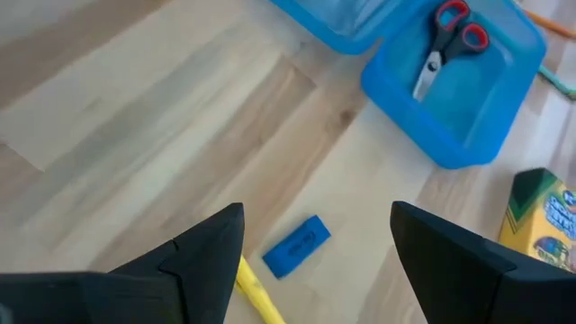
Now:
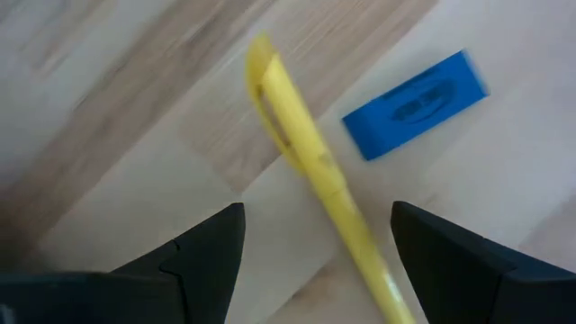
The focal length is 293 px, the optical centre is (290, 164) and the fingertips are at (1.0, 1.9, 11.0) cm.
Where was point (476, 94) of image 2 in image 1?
[325, 237]
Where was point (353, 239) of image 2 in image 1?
out of view
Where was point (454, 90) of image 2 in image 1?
[315, 236]
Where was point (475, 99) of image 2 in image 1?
[325, 239]
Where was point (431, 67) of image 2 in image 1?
[302, 224]
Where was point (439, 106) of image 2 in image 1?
[309, 245]
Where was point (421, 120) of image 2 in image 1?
[302, 253]
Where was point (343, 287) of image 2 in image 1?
out of view
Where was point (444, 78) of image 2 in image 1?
[309, 231]
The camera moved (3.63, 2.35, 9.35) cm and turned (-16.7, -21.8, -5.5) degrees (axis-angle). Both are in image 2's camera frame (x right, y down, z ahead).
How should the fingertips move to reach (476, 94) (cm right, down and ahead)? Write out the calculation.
Same point in image 1: (325, 237)
Lens distortion: small
With the camera's turn undone = (325, 237) rotated by (16.7, 21.8, 5.5) degrees = (443, 162)
Parallax in y = 162 − 94 = 68 px
Pixels from centre = 162 − 164 = -2 px
Depth = (focal length × move down − pixels from centre × move ahead) ÷ parallax = (293 × 2.35 − (-2) × 9.35) ÷ 68 = (688.55 − (-18.7)) ÷ 68 = 707.25 ÷ 68 = 10.4 cm
Right of the camera = (x − centre x) × depth ÷ focal length = (476 − 290) × 10.4 ÷ 293 = 6.6 cm
Down from the camera = (y − centre y) × depth ÷ focal length = (94 − 164) × 10.4 ÷ 293 = -2.5 cm
Offset = (right, down, depth) − fingertips = (6.6, -2.5, 10.4) − (1.0, 1.9, 11.0) = (5.6, -4.4, -0.6) cm
Between the fingers? no
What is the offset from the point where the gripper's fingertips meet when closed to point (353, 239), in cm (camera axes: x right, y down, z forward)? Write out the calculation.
Same point in image 1: out of view, so can't triangulate
Estimated depth ≈ 11.2 cm
Right of the camera = (x − centre x) × depth ÷ focal length = (353 − 290) × 11.2 ÷ 293 = 2.4 cm
Down from the camera = (y − centre y) × depth ÷ focal length = (239 − 164) × 11.2 ÷ 293 = 2.9 cm
Offset = (right, down, depth) − fingertips = (2.4, 2.9, 11.2) − (1.0, 1.9, 11.0) = (1.4, 1.0, 0.2) cm
Between the fingers? maybe
